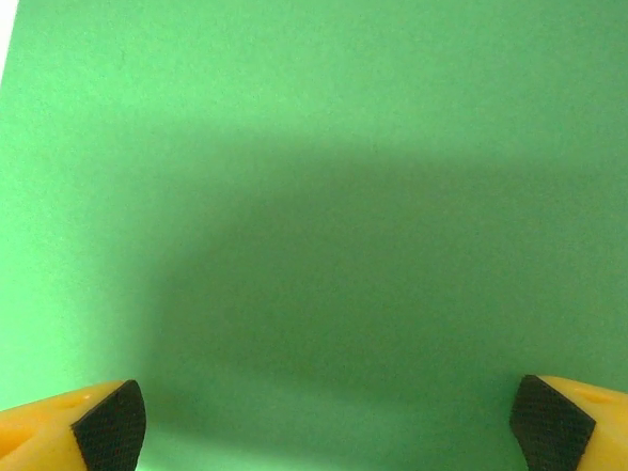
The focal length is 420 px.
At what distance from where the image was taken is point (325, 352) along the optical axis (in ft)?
0.323

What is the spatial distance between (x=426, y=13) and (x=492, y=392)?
0.087 m

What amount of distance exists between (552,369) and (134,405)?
0.092 m

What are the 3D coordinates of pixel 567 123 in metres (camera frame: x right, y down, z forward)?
(0.055, -0.024, 0.091)

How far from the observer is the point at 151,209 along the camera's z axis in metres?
0.105

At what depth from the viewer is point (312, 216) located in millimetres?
99

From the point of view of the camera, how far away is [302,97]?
99mm

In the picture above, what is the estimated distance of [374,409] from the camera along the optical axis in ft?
0.318

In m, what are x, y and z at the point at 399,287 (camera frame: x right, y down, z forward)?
(0.020, 0.012, 0.096)

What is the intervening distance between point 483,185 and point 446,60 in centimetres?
2.9

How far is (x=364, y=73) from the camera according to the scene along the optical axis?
9.7 centimetres

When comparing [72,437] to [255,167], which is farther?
[255,167]

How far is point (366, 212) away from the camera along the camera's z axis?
0.097 meters

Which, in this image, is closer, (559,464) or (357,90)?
(559,464)

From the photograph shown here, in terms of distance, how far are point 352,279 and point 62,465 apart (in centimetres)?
6.4

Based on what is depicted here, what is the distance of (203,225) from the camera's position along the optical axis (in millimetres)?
103

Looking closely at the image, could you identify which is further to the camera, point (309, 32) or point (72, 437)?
point (309, 32)

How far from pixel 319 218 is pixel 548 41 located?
0.207ft

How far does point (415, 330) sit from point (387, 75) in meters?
0.059

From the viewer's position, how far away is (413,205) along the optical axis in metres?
0.096

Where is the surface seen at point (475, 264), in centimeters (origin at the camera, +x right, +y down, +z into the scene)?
(3.6, 0.6, 9.4)
